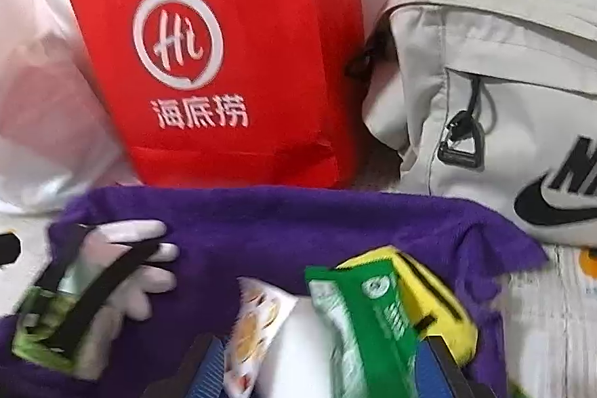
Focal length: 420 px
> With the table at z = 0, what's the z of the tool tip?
The drop is 0.112 m.
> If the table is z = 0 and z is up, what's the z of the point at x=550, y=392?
Its height is 0.000 m.
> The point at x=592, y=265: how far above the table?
It's 0.000 m up.
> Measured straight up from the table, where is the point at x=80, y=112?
Its height is 0.101 m.
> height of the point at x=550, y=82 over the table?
Its height is 0.128 m.
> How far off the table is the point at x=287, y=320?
It's 0.059 m up.
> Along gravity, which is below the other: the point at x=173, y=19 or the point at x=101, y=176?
The point at x=101, y=176 is lower.
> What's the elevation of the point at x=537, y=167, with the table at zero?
It's 0.073 m up.
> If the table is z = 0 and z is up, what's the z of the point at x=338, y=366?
It's 0.060 m up.
